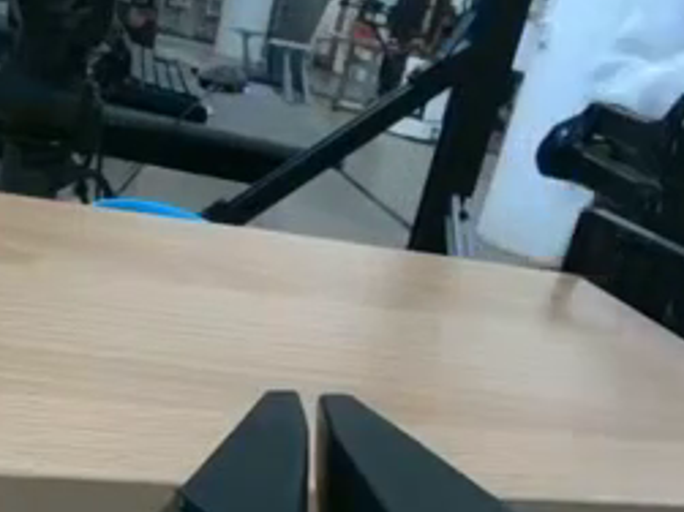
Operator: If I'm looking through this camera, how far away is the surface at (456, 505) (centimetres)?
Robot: 7.6 centimetres
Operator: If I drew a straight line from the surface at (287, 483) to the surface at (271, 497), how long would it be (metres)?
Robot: 0.004 metres
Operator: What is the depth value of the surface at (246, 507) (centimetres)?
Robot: 7.3 centimetres
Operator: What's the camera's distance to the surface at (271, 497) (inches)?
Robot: 3.0 inches
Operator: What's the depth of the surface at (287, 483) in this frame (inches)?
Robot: 3.1 inches
